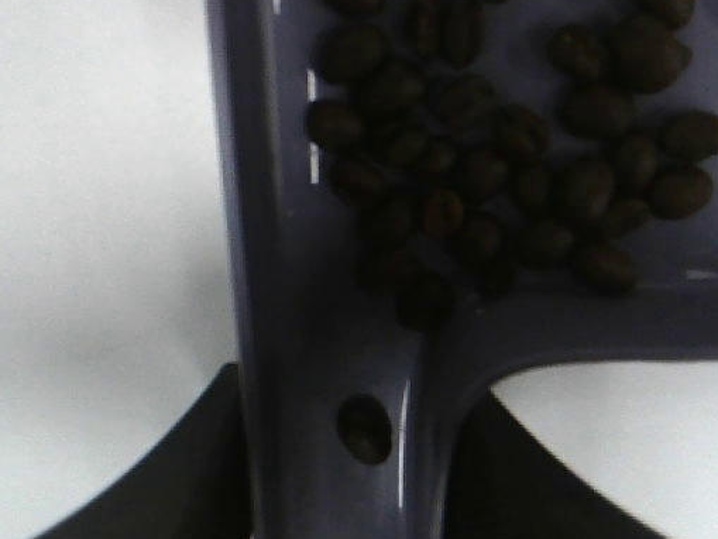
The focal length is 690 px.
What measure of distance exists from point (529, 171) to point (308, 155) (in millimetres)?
37

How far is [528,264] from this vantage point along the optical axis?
0.120 m

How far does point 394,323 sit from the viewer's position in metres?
0.125

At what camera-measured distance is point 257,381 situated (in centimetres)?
13.0

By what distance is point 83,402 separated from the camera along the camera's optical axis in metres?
0.138

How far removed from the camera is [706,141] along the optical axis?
4.39 inches

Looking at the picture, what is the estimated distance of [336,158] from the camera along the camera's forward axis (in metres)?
0.118

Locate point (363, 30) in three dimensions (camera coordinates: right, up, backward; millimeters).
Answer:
(1, 38, -109)

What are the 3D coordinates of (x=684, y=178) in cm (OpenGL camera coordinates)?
(5.3, 1.5, -11.4)

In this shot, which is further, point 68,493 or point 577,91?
point 68,493

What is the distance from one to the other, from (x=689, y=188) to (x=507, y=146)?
0.030 metres

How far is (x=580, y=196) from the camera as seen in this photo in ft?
0.375

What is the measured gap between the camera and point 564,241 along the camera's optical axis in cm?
11.8

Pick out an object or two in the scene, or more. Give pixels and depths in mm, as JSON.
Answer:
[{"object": "coffee beans", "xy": [505, 179], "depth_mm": 116}]

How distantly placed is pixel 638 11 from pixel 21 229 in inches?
4.35

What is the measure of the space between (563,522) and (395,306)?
0.177ft
